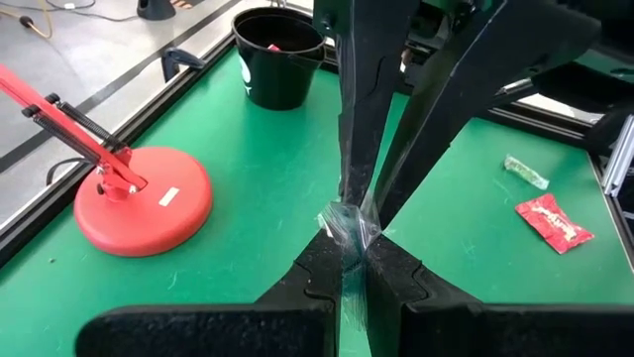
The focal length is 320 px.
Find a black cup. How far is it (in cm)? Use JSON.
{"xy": [279, 58], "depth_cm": 46.1}
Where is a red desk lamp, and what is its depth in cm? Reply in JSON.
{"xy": [144, 202], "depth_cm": 36.1}
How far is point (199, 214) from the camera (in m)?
0.37
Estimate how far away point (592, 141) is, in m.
0.59
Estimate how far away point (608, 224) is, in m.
0.48
